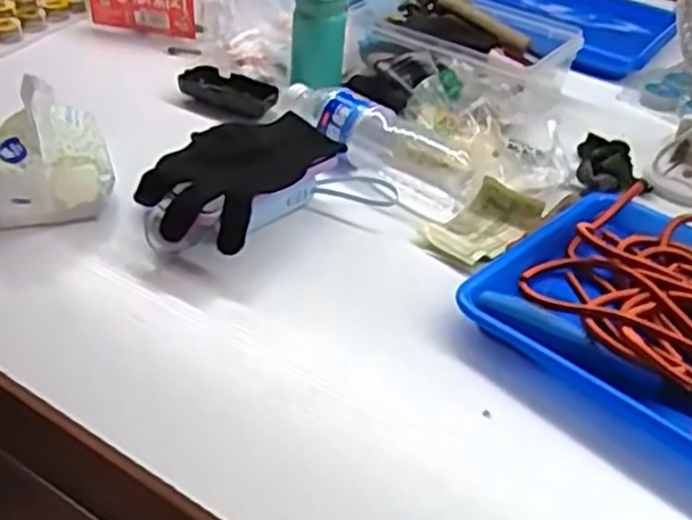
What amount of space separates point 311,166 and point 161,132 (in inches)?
9.18

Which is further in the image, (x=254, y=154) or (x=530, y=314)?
(x=254, y=154)

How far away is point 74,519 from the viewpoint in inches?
43.73

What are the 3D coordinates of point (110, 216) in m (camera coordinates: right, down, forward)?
(-0.203, -0.037, 0.657)

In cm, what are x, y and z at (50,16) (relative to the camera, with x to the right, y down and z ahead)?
(-39.3, -32.4, 100.3)

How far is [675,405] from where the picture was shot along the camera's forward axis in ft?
1.731

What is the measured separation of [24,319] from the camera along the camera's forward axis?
0.600 m

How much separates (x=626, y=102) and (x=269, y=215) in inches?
21.66

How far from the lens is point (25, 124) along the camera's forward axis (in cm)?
62.4

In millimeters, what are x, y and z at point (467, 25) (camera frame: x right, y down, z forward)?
(150, -290, 943)

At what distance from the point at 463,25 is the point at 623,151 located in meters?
0.274

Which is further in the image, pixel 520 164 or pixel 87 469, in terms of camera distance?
pixel 87 469

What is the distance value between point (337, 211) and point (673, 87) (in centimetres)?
54.0

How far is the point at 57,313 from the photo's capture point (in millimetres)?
600

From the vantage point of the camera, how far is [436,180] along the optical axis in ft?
2.429

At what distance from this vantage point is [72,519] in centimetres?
111.2

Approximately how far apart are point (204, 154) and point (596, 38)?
801 millimetres

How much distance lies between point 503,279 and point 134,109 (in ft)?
1.504

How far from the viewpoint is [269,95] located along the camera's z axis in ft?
2.760

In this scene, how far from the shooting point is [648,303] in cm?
60.5

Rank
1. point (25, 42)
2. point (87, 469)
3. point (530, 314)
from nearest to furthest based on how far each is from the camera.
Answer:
point (530, 314) → point (25, 42) → point (87, 469)

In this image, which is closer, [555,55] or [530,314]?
[530,314]

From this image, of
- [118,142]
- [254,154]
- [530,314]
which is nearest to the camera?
[530,314]
